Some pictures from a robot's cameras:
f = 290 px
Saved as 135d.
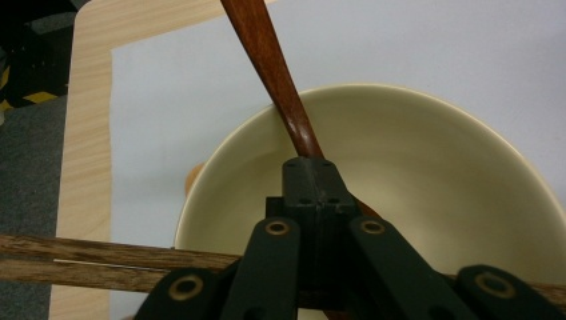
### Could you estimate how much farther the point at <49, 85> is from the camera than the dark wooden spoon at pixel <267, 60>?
99.7 centimetres.

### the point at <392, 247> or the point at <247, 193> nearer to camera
The point at <392, 247>.

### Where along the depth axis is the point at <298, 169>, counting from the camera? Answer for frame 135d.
9.8 centimetres.

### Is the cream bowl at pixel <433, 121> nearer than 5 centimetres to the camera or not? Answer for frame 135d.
No.

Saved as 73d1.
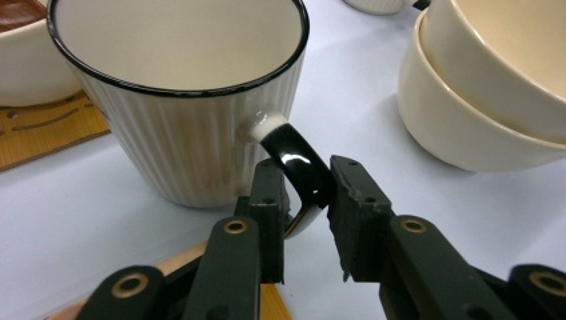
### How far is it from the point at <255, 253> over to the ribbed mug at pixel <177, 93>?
4.3 centimetres.

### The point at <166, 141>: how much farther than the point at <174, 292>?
4.4 centimetres.

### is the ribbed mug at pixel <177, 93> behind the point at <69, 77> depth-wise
No.

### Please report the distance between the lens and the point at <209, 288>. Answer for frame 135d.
5.5 centimetres.

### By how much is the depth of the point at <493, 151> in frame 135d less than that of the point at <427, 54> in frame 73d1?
6.1 centimetres.

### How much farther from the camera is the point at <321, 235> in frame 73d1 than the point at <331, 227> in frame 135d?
8.8 centimetres.

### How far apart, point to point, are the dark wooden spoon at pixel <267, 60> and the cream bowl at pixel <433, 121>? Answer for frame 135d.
6.5 centimetres.

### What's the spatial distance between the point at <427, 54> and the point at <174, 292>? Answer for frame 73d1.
16.6 centimetres.

